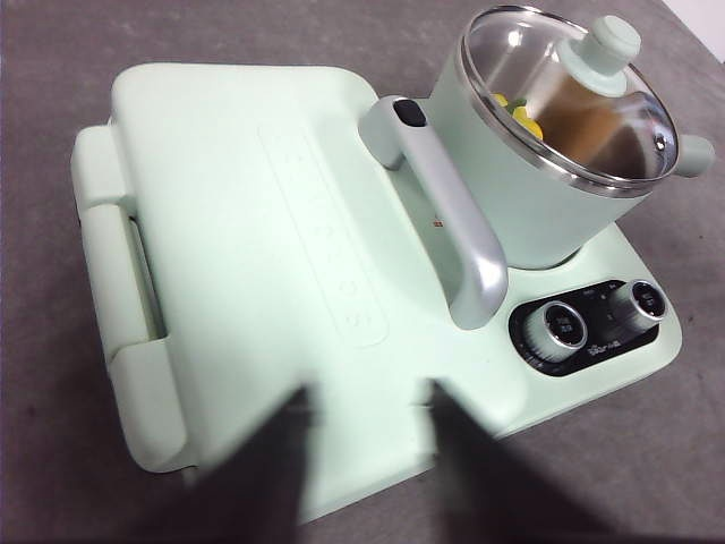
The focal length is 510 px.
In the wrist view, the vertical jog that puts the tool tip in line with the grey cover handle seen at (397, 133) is 4 cm up.
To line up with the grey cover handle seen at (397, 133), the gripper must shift right.
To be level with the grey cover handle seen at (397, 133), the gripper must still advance 19 cm.
